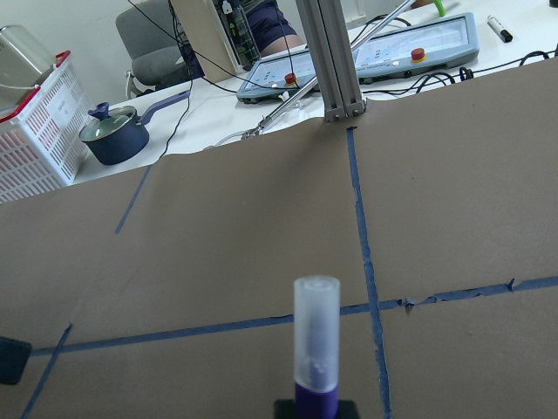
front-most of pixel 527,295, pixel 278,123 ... pixel 527,295
